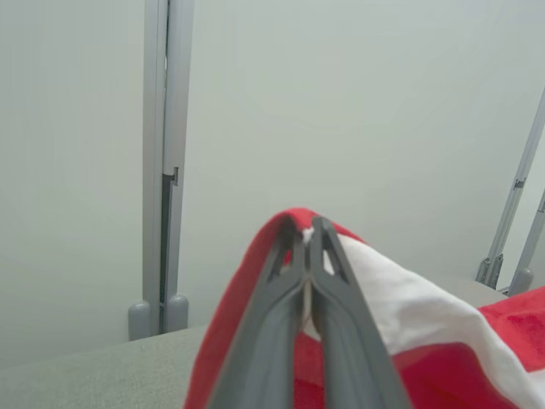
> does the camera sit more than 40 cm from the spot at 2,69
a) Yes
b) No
a)
